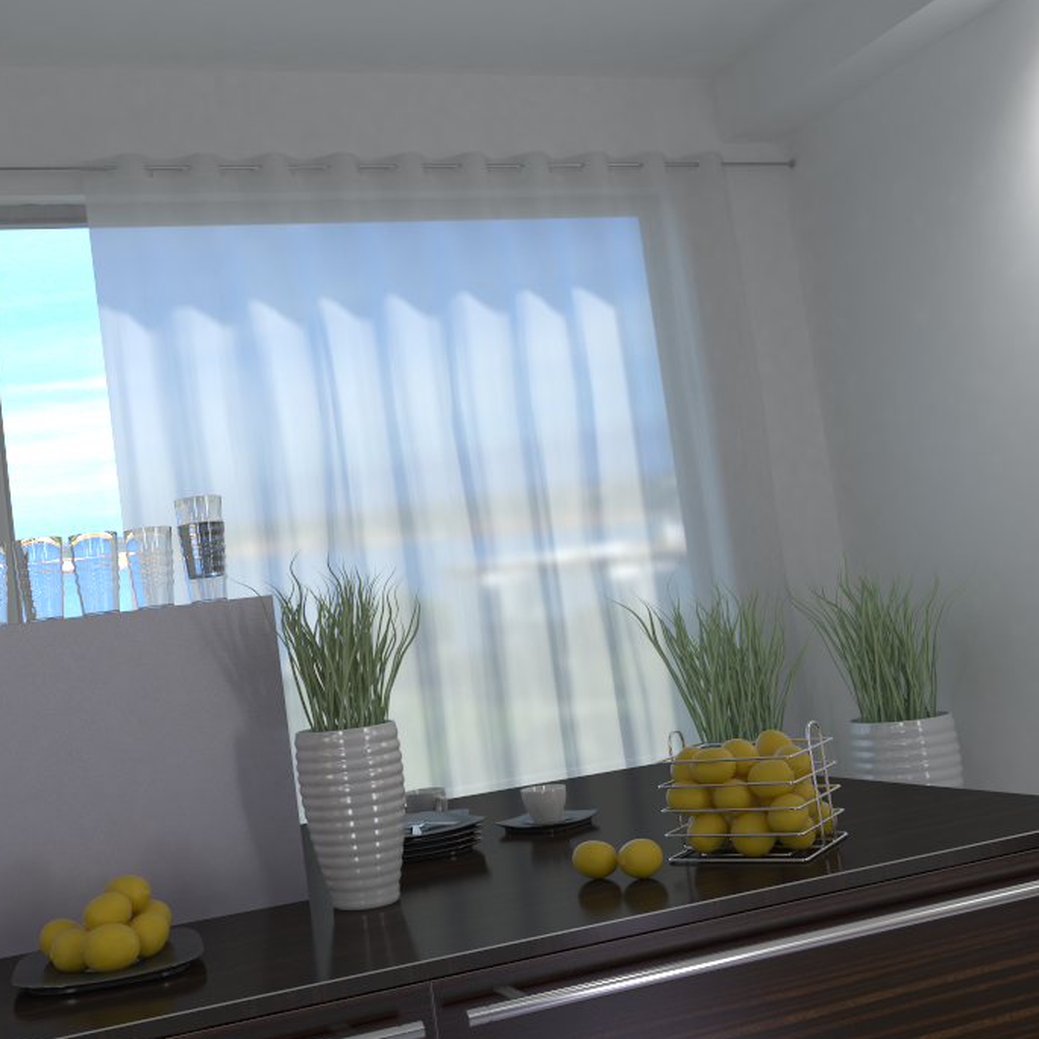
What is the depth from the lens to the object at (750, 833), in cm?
185.8
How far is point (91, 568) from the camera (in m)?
1.931
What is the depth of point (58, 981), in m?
1.644
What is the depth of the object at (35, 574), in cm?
194.1
